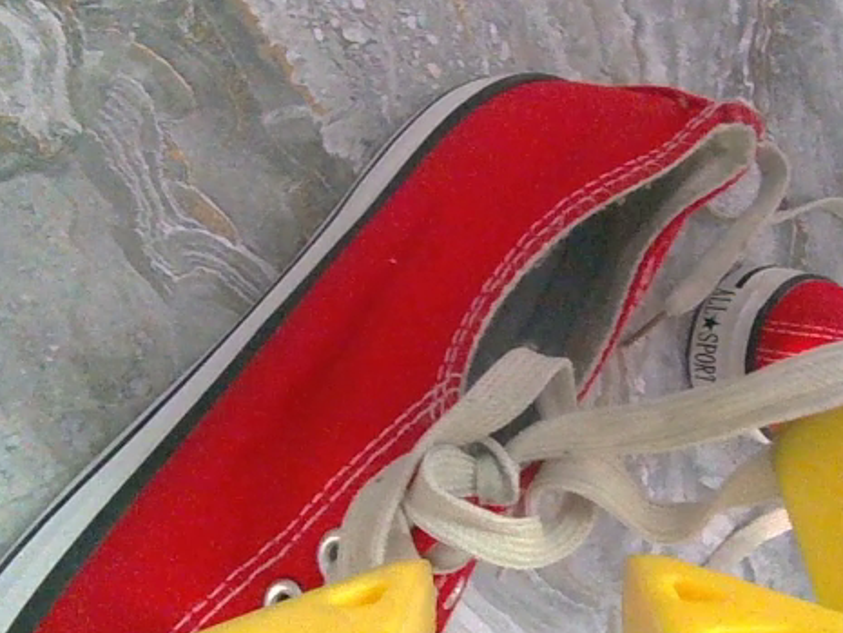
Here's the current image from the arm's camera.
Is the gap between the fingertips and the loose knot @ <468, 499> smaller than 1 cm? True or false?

False

